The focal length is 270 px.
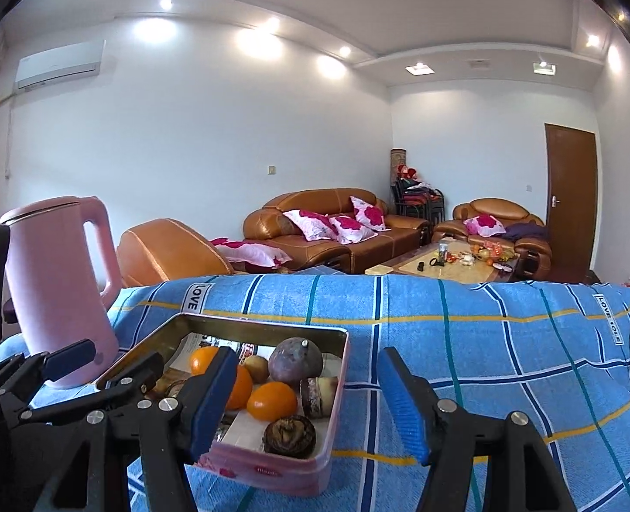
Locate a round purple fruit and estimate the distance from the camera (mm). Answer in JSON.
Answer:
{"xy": [296, 363], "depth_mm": 212}

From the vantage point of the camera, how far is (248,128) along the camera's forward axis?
7.859 feet

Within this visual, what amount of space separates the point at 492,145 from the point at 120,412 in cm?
443.7

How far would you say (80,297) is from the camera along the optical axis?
0.730ft

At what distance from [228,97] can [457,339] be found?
2706 millimetres

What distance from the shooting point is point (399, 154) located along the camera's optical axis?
13.552 feet

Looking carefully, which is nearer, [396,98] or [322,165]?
[322,165]

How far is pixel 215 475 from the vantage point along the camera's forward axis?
133 millimetres

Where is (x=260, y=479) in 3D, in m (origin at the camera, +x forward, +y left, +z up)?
(0.122, 0.033, -0.138)

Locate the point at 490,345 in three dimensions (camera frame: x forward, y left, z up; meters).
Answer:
(0.239, -0.197, -0.094)

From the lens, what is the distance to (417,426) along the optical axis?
0.071 metres

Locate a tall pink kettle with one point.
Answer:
(60,286)

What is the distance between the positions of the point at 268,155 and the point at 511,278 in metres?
2.416

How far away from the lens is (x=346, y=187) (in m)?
3.485

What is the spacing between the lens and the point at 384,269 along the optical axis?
1.550m

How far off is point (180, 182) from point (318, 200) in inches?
55.22

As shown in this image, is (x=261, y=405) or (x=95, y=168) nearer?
(x=261, y=405)

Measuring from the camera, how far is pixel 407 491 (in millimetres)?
117

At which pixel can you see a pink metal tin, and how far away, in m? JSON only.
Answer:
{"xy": [285, 476], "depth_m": 0.115}

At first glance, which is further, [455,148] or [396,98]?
[396,98]
